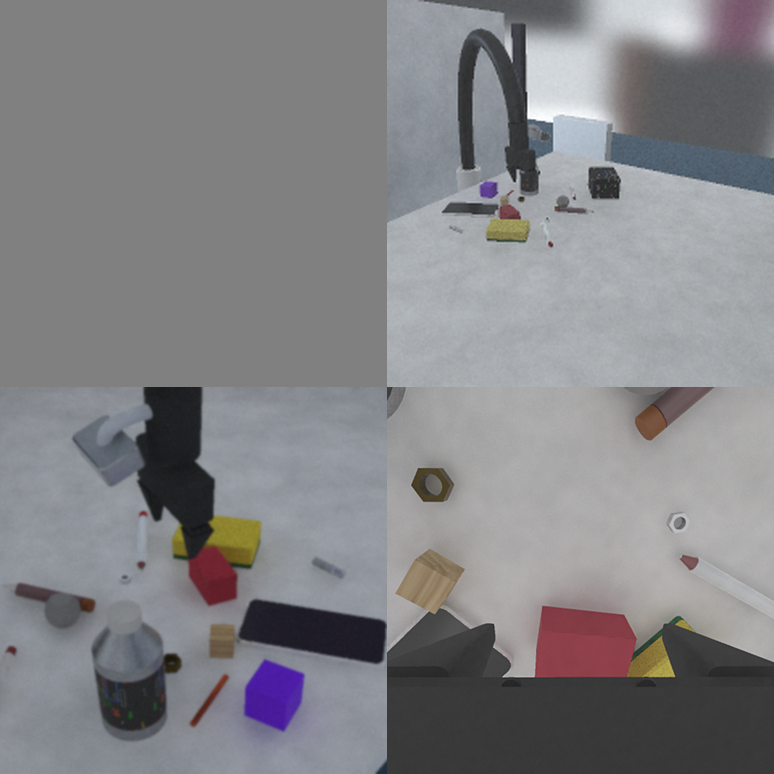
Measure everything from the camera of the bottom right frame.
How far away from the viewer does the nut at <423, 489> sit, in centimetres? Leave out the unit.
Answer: 19.1
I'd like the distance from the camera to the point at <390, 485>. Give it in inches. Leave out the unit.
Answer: 7.6
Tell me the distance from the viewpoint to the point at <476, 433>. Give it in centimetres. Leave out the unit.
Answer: 18.9
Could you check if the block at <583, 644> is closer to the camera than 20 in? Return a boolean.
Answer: True
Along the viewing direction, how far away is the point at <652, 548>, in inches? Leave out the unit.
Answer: 8.9
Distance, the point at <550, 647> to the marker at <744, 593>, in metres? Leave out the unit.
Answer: 0.148
